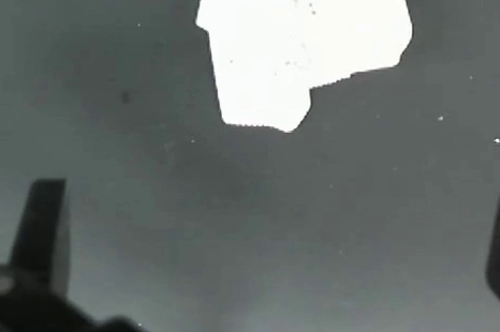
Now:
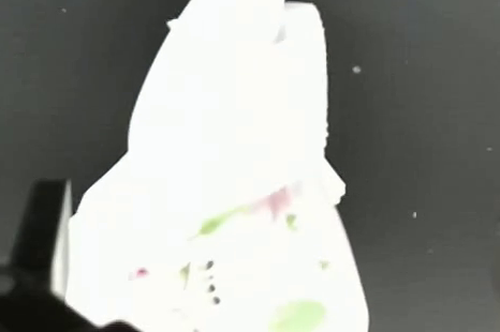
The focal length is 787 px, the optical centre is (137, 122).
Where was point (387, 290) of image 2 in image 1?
[433, 25]
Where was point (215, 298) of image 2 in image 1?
[312, 15]
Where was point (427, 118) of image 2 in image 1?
out of view
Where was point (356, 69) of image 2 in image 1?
out of view
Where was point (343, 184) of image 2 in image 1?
out of view
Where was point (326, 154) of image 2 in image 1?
out of view
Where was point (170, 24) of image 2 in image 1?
out of view
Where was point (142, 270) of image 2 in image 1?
out of view
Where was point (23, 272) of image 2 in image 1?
on the gripper
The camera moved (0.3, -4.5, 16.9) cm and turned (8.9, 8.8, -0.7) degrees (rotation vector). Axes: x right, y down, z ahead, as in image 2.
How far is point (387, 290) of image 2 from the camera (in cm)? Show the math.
In image 1: (433, 25)
Lens distortion: small
With the camera's turn undone = (433, 25) rotated by (-8.9, -8.8, 0.7) degrees = (300, 152)
Shift in y = 152 − 290 = -138 px
Pixels from centre = 152 − 122 = 30 px
Depth = (focal length × move down − pixels from centre × move ahead) ÷ shift = (787 × (-4.5) − 30 × 16.9) ÷ (-138) = (-3541.5 − 507) ÷ (-138) = -4048.5 ÷ (-138) = 29.3 cm
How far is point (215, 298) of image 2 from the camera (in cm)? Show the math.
In image 1: (312, 15)
Lens distortion: small
With the camera's turn undone = (312, 15) rotated by (-8.9, -8.8, 0.7) degrees = (188, 140)
Shift in y = 140 − 298 = -158 px
Pixels from centre = 140 − 122 = 18 px
Depth = (focal length × move down − pixels from centre × move ahead) ÷ shift = (787 × (-4.5) − 18 × 16.9) ÷ (-158) = (-3541.5 − 304.2) ÷ (-158) = -3845.7 ÷ (-158) = 24.3 cm
